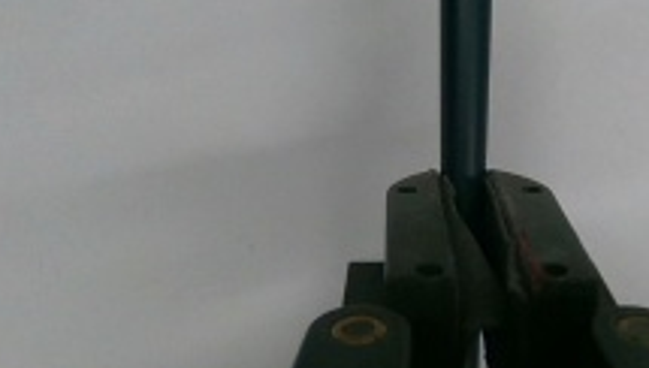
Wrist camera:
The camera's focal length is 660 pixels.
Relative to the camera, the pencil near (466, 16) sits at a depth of 0.083 metres.
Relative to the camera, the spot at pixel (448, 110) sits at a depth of 0.085 metres.
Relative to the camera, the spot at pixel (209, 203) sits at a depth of 0.133 metres.
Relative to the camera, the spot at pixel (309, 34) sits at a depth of 0.131 metres.
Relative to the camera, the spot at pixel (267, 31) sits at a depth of 0.132 metres.
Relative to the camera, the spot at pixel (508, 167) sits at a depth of 0.129 metres.
